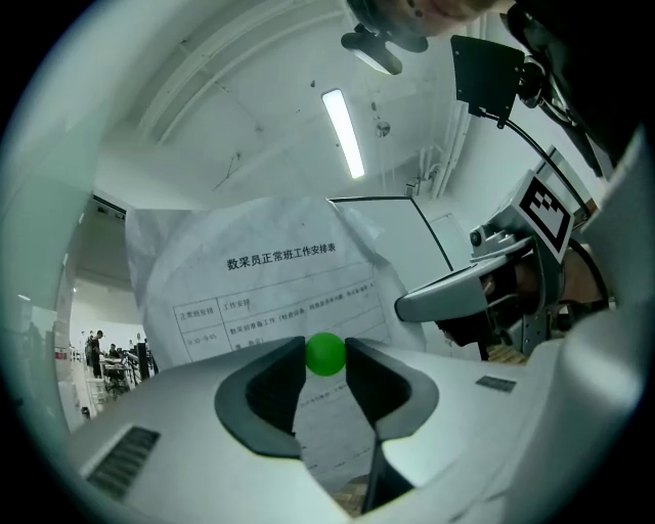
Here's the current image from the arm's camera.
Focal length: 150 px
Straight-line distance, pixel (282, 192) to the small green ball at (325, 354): 10.8 ft.
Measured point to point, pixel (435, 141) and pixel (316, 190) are 8.3 ft apart.
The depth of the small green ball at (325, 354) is 0.3 ft.
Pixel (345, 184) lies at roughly 10.3 ft from the camera.
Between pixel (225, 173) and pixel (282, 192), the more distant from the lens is pixel (282, 192).
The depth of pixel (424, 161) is 8.3 ft.
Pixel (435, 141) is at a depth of 6.8 ft.
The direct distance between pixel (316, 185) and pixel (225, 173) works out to 5.7 ft.
